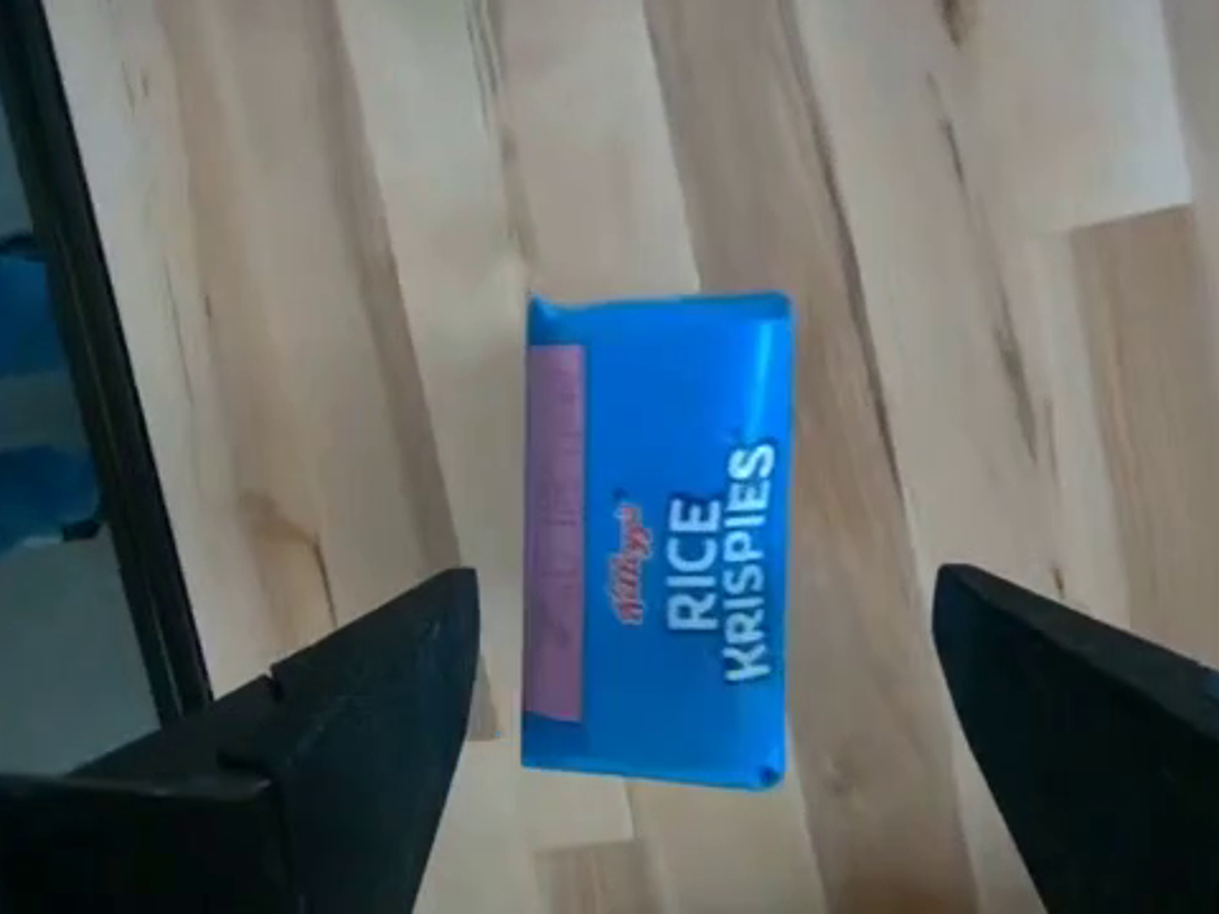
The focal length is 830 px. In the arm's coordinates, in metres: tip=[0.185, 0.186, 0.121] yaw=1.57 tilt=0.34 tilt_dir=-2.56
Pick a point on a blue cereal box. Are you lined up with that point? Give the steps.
Blue cereal box: pixel (656, 531)
Spot straight below the gripper: (722, 587)
Gap right in the image: about -0.009 m
Gap up in the image: about 0.007 m
Image right, in the arm's axes = (cos(yaw), sin(yaw)) = (cos(1.57), sin(1.57)) = (0.001, 1.000)
Image up, in the arm's axes = (-sin(yaw), cos(yaw)) = (-1.000, 0.001)
Move = gap right * image right + gap up * image up = -0.009 * (0.001, 1.000) + 0.007 * (-1.000, 0.001) = (-0.007, -0.009) m
New position = tip + move = (0.185, 0.186) + (-0.007, -0.009) = (0.178, 0.177) m
Distance to move = sqrt((-0.007)^2 + (-0.009)^2) = 0.011 m
Lined up (within 0.02 m)? 0.011 < 0.02, so yes
